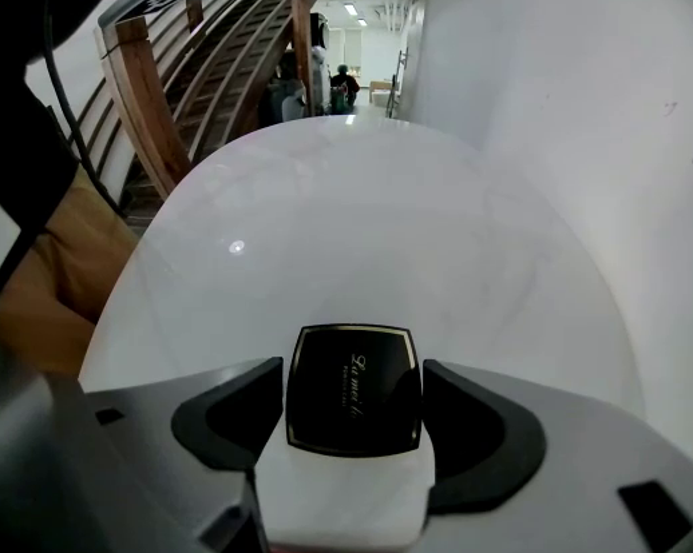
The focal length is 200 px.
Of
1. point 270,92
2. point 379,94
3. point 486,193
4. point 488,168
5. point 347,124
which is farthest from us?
point 379,94

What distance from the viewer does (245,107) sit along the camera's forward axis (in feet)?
3.983

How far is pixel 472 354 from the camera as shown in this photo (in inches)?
4.92

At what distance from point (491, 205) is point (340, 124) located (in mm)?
349

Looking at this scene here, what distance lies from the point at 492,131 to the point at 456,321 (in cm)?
60.7

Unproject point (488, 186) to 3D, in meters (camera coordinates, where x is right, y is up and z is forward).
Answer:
(0.210, 0.132, 0.244)

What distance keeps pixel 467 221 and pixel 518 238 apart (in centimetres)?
6.4

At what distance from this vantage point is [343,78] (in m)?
2.697

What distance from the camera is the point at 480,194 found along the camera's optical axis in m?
0.231

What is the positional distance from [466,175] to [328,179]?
0.208m

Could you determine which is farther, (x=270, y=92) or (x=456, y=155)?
(x=270, y=92)

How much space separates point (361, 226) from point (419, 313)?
0.344ft

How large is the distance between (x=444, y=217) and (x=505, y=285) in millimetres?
97

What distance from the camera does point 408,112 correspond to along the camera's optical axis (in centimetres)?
201.2

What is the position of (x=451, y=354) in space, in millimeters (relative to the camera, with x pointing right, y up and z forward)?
(72, -55, 126)

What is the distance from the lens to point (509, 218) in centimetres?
20.3

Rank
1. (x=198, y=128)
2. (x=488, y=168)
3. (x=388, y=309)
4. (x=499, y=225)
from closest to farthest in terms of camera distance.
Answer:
(x=388, y=309)
(x=499, y=225)
(x=488, y=168)
(x=198, y=128)

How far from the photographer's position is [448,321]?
140 mm

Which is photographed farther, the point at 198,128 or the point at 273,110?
the point at 273,110

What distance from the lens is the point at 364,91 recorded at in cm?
359.5

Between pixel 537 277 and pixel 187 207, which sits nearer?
pixel 537 277

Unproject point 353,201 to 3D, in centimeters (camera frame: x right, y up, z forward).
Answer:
(0.8, 8.8, 22.6)

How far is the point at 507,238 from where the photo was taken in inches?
7.24
